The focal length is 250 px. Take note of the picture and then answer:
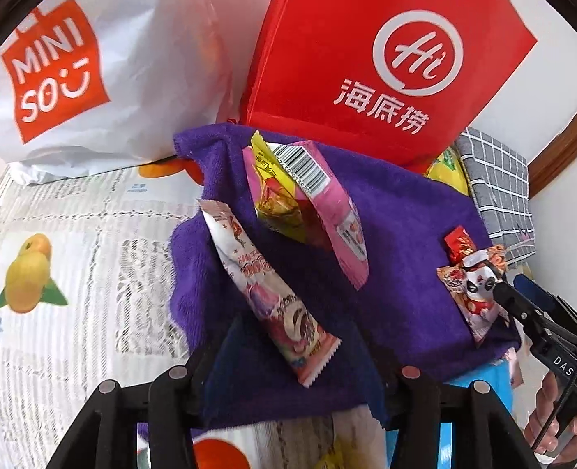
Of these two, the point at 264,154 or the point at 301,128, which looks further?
the point at 301,128

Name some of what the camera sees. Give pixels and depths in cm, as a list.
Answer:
- barcode (302, 168): 13.3 cm

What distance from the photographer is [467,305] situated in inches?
7.78

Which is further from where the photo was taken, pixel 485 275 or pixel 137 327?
pixel 485 275

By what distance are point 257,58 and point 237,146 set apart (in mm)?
82

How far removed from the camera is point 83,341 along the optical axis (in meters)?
0.110

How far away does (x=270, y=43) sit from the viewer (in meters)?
0.143

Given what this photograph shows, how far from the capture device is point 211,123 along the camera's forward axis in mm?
202

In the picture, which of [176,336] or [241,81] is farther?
[241,81]

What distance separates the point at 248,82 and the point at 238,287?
205 mm

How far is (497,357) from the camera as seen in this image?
0.538 feet

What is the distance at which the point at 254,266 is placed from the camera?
0.460 feet

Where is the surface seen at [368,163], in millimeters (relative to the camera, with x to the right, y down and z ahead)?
(79, -72, 237)

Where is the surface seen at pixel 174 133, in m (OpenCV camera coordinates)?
(-0.090, -0.082, 0.177)

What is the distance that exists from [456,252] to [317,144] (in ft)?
0.618

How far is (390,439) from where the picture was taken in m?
0.084

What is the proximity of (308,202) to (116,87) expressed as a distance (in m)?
0.144

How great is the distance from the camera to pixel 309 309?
0.166 metres
